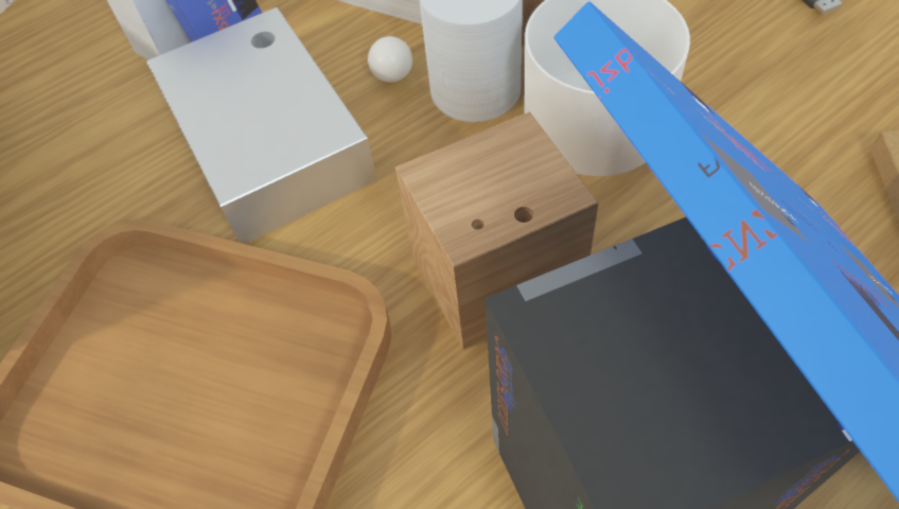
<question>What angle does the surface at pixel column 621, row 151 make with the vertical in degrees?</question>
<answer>1 deg.</answer>
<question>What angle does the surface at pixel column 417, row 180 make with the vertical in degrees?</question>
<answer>90 deg.</answer>
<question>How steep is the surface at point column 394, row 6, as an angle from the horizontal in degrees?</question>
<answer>90 deg.</answer>
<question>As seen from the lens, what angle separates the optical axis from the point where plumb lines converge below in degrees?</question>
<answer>33 deg.</answer>
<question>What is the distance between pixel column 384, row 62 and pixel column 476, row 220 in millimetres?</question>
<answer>175 millimetres.</answer>
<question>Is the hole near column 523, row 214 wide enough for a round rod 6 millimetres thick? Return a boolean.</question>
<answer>True</answer>
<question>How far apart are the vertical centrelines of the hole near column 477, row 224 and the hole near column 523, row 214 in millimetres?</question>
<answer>20 millimetres.</answer>
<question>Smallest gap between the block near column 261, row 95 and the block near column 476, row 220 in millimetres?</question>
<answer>58 millimetres.</answer>
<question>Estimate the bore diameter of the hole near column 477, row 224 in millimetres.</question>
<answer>6 millimetres.</answer>
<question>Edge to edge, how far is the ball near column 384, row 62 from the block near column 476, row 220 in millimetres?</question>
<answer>117 millimetres.</answer>
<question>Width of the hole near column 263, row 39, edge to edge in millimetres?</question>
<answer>15 millimetres.</answer>
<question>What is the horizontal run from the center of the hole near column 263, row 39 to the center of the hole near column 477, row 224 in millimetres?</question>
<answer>209 millimetres.</answer>
